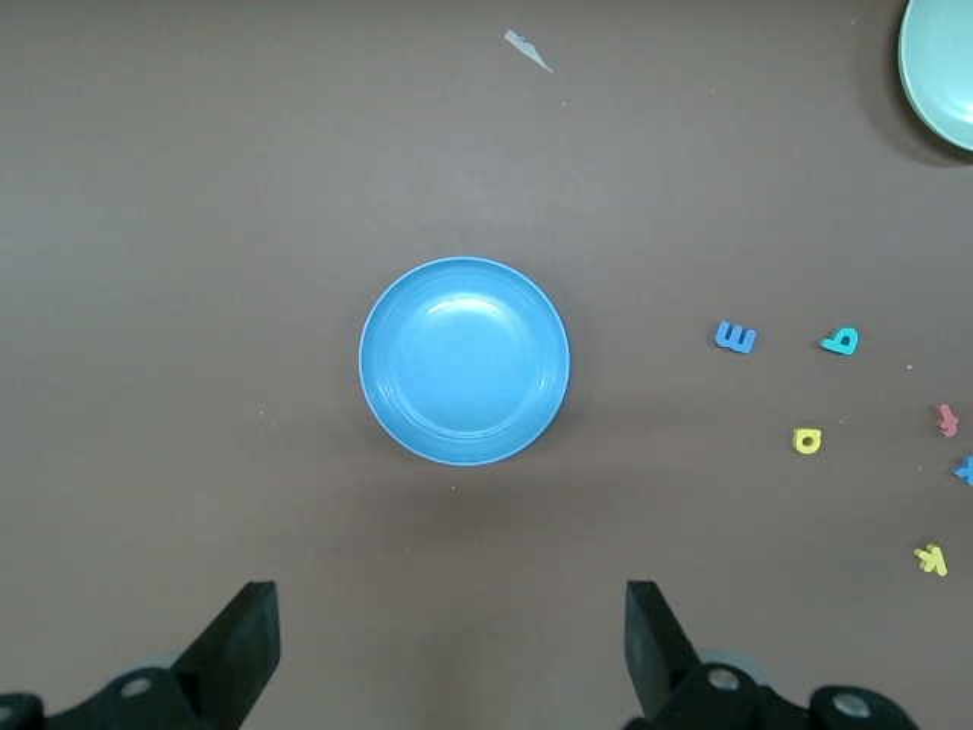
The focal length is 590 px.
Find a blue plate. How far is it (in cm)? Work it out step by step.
Position in the image: (464, 361)
Edge pixels: (359, 361), (569, 361)
Apparent size = 569 − 359 = 210 px
Actual size ≈ 19.8 cm
Distance from the camera = focal length × actual size / apparent size = 590 × 19.8 / 210 = 55.6 cm
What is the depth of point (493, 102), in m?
0.543
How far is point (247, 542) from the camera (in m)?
0.607
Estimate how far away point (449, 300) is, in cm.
56.3
